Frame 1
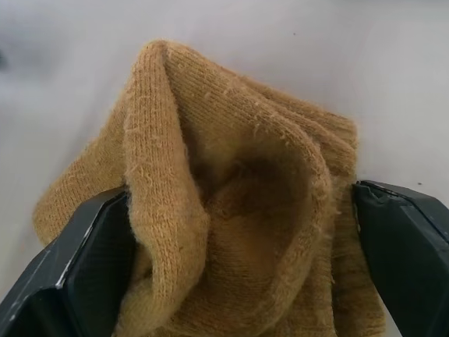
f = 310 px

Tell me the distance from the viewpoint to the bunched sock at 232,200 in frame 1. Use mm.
93
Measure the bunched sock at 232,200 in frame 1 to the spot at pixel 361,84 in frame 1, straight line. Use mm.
73
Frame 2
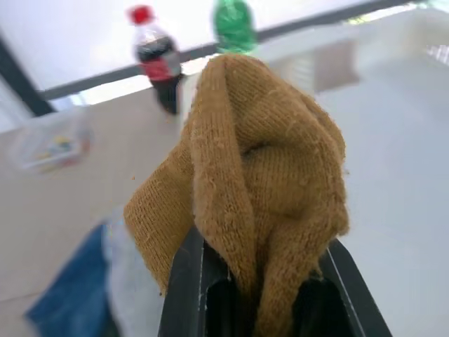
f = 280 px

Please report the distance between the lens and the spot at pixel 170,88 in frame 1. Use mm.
84
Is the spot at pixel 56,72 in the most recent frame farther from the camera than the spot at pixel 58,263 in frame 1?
Yes
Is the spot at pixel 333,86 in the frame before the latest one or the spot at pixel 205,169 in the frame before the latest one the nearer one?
spot at pixel 205,169 in the frame before the latest one
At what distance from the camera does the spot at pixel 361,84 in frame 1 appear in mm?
121
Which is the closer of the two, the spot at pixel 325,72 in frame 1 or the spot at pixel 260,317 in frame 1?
spot at pixel 260,317 in frame 1
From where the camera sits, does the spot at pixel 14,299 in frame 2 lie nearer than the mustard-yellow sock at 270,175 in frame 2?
No
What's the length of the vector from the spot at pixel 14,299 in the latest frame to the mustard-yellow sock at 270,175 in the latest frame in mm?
359
